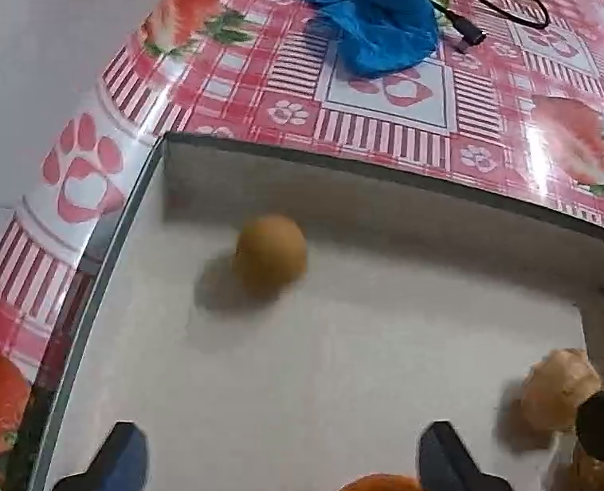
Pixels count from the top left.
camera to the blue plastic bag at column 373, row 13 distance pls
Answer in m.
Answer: 0.285 metres
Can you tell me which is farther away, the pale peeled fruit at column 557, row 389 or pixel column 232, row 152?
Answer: Pixel column 232, row 152
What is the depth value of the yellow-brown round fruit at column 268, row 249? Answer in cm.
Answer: 16.3 centimetres
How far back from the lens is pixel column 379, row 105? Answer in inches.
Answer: 9.8 inches
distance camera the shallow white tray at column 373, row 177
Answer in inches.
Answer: 6.9 inches
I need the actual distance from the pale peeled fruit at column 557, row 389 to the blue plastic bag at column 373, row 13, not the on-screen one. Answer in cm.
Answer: 24.4 centimetres
